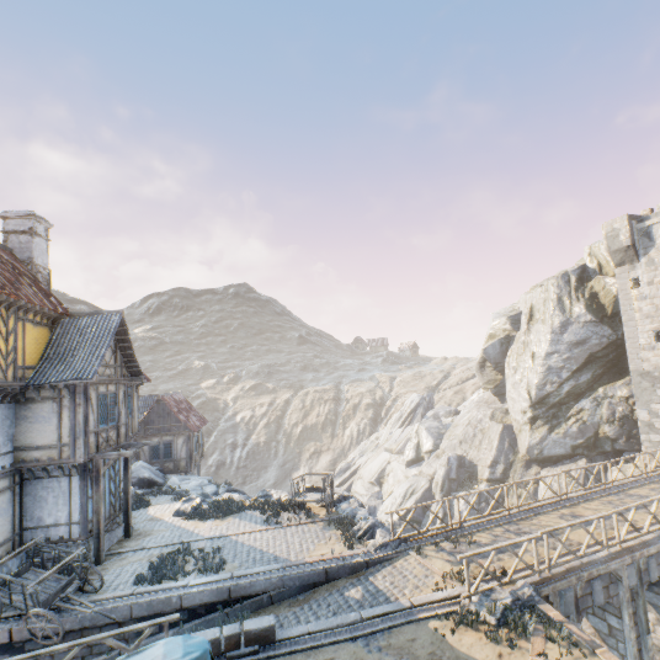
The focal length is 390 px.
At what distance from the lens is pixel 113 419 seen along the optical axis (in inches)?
704

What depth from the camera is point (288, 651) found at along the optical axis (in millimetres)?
9260

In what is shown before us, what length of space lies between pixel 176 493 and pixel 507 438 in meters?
26.2

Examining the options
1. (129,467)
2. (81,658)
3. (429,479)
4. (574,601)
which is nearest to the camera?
(574,601)

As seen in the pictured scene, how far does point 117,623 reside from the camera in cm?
1229

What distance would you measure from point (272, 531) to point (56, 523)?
322 inches

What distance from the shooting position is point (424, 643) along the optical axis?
30.0ft

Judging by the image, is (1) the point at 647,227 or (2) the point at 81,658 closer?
(2) the point at 81,658

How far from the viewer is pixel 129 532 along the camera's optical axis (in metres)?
17.9

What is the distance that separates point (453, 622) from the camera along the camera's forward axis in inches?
385

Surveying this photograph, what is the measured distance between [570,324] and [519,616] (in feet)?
76.8

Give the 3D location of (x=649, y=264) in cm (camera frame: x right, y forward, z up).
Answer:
(1876, 2215, 380)

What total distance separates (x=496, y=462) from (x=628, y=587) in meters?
21.1

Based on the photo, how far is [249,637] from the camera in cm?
948

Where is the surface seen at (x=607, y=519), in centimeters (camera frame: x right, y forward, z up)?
(1090, 1473, -743)

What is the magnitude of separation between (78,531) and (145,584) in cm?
400

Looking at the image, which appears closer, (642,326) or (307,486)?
(307,486)

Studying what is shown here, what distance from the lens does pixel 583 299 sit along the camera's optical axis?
27.6 metres

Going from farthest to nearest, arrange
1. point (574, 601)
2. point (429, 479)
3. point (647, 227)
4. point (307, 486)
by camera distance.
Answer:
point (429, 479)
point (647, 227)
point (307, 486)
point (574, 601)

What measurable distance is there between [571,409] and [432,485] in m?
14.2

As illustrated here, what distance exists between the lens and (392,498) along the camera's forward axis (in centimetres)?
3782

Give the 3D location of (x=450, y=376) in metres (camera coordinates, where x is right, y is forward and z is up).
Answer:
(23.15, 73.92, -9.02)

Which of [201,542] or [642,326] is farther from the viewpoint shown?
[642,326]
